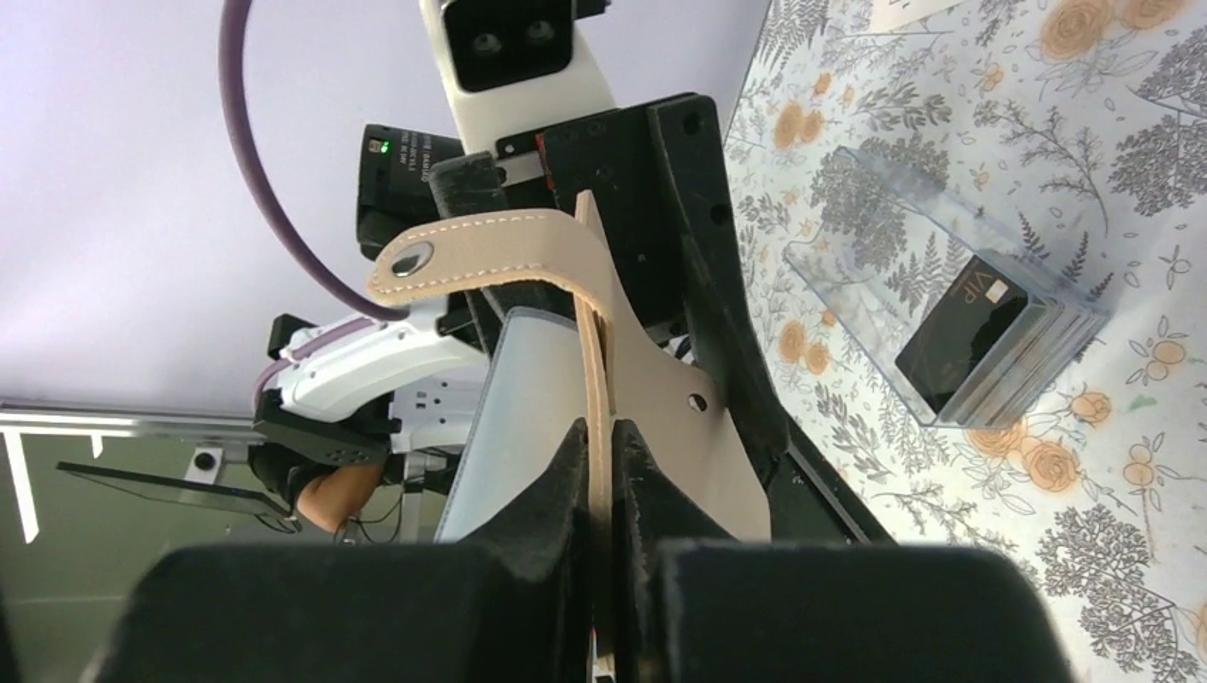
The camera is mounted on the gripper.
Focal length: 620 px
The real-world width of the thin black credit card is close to 4.1 cm.
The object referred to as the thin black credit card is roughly 8.2 cm long.
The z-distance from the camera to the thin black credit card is 33.9 cm.
